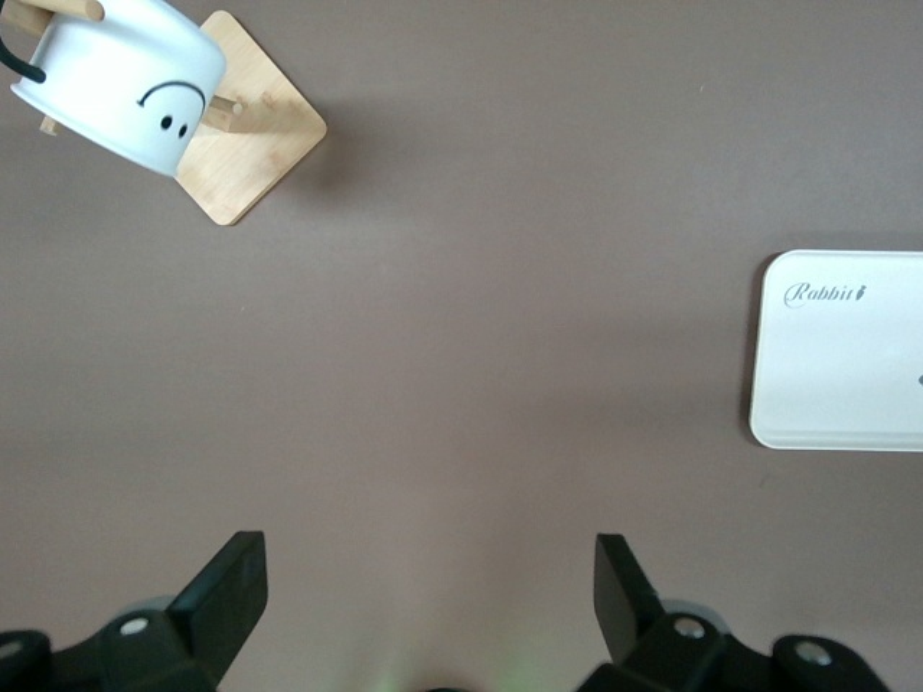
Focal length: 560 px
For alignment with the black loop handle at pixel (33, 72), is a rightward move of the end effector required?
no
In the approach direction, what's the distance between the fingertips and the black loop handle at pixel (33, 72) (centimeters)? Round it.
Close to 16 cm.
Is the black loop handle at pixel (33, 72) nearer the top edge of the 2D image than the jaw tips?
Yes.
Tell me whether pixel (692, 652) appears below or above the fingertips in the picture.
Pixel (692, 652) appears below the fingertips in the picture.
